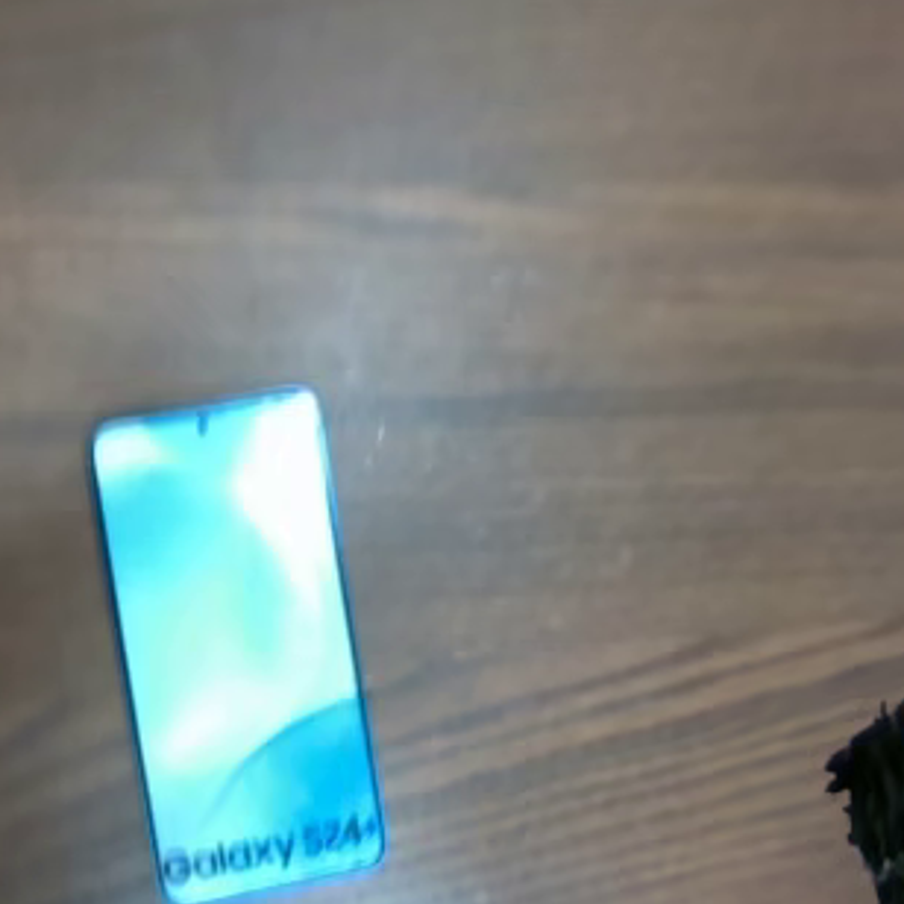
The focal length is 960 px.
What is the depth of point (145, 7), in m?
0.32
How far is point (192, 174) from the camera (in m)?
0.32
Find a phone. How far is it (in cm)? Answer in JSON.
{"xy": [215, 506], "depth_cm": 30.7}
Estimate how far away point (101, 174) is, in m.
0.31
